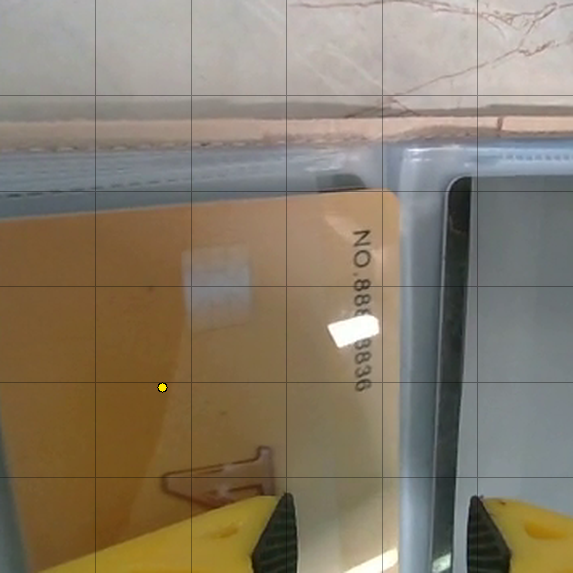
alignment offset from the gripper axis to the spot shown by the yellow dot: left by 2.8 centimeters, up by 2.6 centimeters
